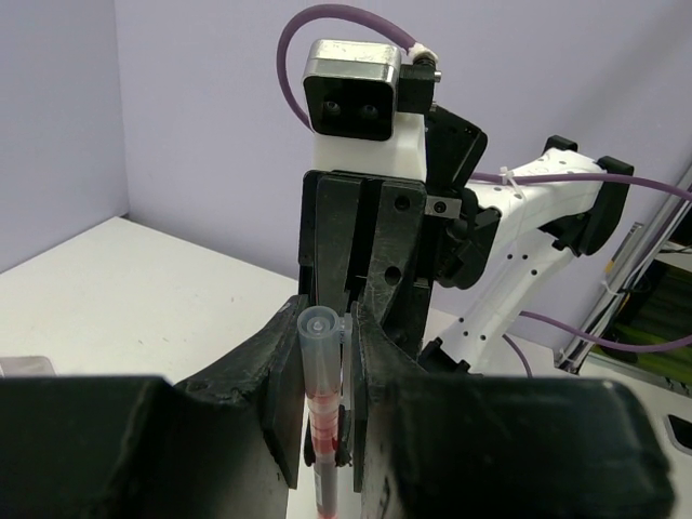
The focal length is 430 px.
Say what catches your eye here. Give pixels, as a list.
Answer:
- pen [321, 368]

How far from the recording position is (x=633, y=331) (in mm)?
2579

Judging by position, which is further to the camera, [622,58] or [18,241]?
[18,241]

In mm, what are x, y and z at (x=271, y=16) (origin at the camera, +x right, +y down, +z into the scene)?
(-123, -409, 699)

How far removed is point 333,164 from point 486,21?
0.541 metres

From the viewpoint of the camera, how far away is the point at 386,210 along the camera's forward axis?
195 millimetres

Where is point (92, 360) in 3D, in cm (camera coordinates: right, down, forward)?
(-37.0, 14.2, 61.4)

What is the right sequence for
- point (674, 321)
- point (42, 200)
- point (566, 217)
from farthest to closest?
point (674, 321)
point (42, 200)
point (566, 217)

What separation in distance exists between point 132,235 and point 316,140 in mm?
815

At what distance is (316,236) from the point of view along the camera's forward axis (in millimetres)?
198

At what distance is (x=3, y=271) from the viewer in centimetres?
73.0

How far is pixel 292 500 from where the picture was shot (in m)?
0.077

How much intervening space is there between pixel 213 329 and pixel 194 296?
9.5 cm

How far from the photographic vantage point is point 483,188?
0.385m

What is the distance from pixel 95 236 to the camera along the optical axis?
34.23 inches

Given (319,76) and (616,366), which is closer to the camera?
(319,76)

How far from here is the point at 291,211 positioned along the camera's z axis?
0.865m

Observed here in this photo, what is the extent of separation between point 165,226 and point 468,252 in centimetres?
83.5
